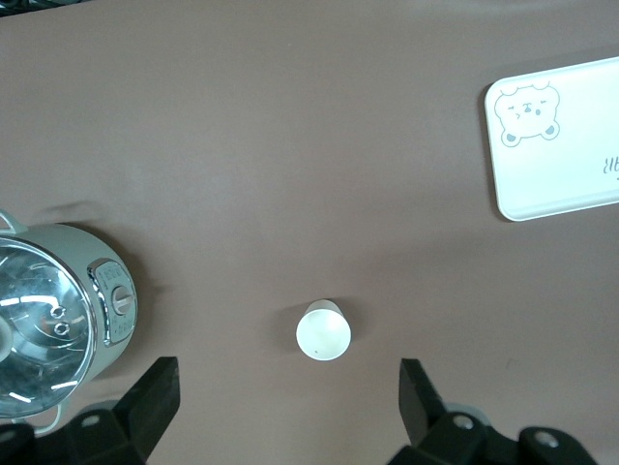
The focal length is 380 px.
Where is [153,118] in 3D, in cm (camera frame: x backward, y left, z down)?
(-57.9, 24.7, -18.3)

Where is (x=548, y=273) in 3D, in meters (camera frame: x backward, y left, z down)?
(-0.613, -0.389, 0.061)

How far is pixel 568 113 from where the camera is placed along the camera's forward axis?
1.907 feet

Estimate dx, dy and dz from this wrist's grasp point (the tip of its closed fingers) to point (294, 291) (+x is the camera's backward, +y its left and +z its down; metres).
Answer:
(-0.449, 0.019, 0.026)

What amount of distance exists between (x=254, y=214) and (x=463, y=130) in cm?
35.5

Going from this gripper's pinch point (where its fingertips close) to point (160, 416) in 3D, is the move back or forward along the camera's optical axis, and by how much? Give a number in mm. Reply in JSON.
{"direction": "back", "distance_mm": 30}

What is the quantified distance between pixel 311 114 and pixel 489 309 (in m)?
0.429

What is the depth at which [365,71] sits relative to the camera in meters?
0.574

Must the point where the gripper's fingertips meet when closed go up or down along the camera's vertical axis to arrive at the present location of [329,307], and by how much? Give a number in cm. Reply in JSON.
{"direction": "down", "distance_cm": 4.3}

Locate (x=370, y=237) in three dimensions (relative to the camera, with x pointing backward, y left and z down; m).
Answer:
(-0.604, -0.094, 0.002)

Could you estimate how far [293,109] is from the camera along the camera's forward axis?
0.580m

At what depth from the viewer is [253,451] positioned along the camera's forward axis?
25.38 inches

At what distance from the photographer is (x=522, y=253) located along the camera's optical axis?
1.996ft

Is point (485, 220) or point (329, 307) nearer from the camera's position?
point (329, 307)

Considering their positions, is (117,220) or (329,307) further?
(117,220)

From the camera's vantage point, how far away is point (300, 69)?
1.879 feet

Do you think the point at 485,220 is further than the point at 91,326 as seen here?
Yes

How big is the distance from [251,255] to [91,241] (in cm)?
23.7

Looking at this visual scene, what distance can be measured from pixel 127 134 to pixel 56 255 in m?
0.215

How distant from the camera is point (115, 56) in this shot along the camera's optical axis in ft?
1.863

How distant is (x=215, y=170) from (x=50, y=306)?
0.997 ft

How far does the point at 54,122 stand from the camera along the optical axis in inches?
22.76

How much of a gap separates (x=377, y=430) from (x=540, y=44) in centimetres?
67.7

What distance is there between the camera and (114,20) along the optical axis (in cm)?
56.2

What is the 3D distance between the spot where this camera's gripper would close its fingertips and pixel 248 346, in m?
0.484
